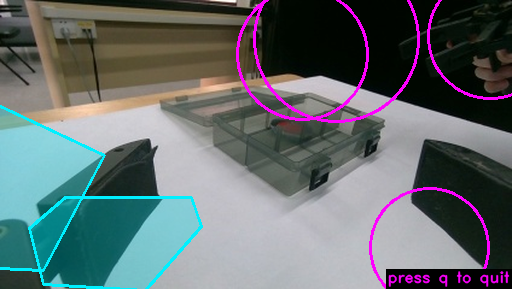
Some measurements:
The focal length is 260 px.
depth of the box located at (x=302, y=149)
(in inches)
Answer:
It's 13.4 inches away.
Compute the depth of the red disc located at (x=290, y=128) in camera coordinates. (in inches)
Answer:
Maybe 12.6 inches.
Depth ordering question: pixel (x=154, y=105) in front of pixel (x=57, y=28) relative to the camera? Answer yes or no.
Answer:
yes
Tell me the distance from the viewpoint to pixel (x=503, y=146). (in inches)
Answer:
It's about 16.3 inches away.
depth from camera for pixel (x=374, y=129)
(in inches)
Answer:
Close to 13.2 inches.
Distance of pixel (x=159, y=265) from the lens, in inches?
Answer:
Roughly 7.1 inches.
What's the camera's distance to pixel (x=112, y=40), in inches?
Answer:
I'd say 51.4 inches.
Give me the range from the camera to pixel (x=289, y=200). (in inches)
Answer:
Its depth is about 10.0 inches.
